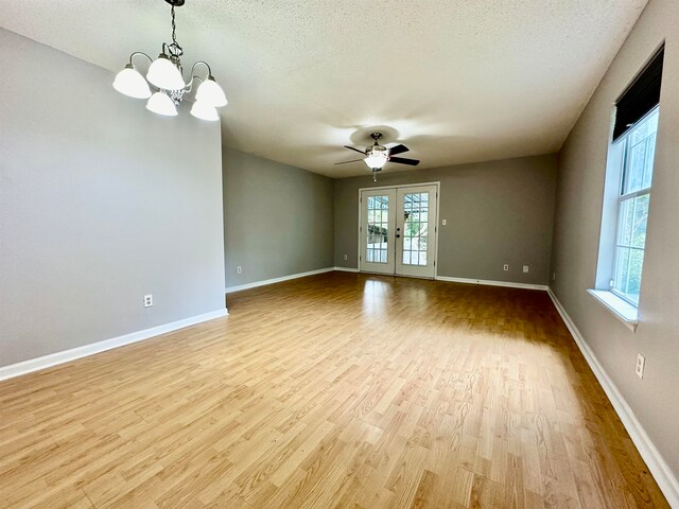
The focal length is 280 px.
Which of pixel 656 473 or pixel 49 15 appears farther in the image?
pixel 49 15

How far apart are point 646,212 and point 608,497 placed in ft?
5.35

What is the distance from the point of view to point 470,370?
2.19 metres

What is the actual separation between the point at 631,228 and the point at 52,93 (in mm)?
4401

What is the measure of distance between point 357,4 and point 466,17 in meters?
0.70

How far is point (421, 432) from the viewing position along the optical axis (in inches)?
59.8

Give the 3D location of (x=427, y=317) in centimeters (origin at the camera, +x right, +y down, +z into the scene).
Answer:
(109, 79, 348)

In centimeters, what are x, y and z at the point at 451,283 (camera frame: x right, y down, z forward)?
(228, 59, 569)

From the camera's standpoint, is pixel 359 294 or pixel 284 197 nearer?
pixel 359 294

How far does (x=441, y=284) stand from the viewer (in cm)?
556

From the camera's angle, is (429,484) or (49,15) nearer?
(429,484)

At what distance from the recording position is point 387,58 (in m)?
2.19

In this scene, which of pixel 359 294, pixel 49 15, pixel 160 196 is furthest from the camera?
pixel 359 294

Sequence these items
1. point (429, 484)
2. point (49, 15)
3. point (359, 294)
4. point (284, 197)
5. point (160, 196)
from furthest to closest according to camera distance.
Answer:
point (284, 197), point (359, 294), point (160, 196), point (49, 15), point (429, 484)

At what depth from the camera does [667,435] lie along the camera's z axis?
3.90ft

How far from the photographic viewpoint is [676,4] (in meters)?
1.32

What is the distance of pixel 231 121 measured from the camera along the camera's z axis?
351cm

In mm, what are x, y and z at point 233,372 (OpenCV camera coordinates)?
(-811, 908, 2143)

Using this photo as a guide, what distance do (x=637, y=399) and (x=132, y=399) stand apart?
9.69ft

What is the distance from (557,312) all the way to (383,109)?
3.43 metres

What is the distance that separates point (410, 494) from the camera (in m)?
1.15

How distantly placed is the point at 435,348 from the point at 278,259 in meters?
3.92

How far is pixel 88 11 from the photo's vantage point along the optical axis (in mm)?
1780
